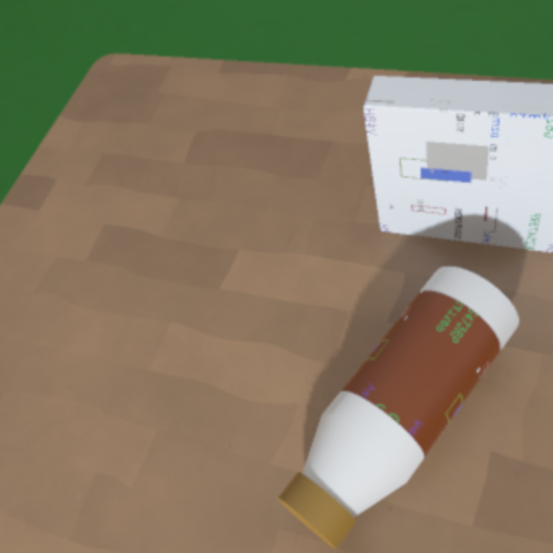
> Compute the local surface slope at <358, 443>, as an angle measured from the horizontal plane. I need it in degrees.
~21 degrees
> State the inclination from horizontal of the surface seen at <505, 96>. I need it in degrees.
~0 degrees
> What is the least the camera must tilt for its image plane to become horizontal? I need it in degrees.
~35 degrees
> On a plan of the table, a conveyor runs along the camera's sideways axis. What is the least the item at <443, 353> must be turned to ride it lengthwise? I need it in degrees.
~49 degrees
